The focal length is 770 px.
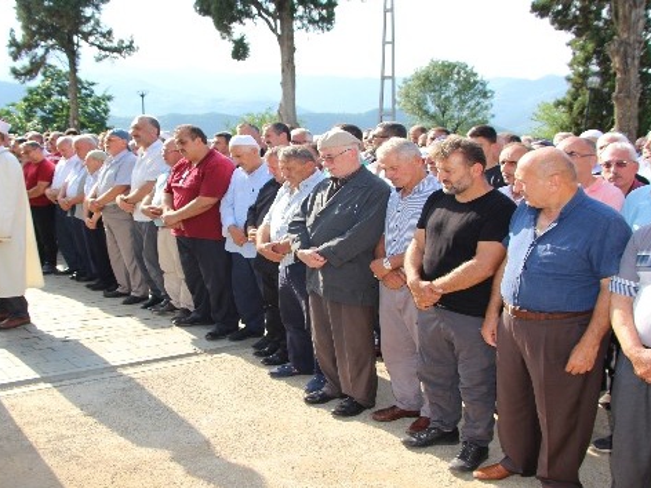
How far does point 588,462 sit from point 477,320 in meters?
1.06

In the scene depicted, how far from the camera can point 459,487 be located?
409cm

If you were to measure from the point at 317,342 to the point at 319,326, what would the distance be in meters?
0.12

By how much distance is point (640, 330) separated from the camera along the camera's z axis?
3.41 meters

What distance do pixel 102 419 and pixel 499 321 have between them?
272 cm

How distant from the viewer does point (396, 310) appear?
4.96 m

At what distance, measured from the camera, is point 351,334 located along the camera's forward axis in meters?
5.03

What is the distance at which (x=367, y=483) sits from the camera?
4121 millimetres

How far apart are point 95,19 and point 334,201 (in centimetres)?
3170

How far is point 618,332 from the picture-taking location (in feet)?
11.4

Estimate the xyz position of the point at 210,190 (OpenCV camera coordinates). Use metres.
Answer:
(-1.01, -0.47, 6.78)

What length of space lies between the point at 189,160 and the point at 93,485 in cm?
355

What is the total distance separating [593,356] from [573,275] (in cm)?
38

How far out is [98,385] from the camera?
576 centimetres

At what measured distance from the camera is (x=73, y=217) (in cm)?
938

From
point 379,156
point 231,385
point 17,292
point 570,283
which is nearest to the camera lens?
point 570,283

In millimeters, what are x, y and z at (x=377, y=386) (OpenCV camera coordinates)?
(359, 997, 5450)

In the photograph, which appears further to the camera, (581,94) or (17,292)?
(581,94)

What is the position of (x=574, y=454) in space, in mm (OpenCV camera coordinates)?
(1217, 1032, 3890)

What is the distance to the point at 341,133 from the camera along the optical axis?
194 inches

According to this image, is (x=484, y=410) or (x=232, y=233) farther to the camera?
(x=232, y=233)

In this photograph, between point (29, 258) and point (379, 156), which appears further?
point (29, 258)

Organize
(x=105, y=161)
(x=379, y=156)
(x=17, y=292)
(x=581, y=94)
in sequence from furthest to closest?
(x=581, y=94)
(x=105, y=161)
(x=17, y=292)
(x=379, y=156)
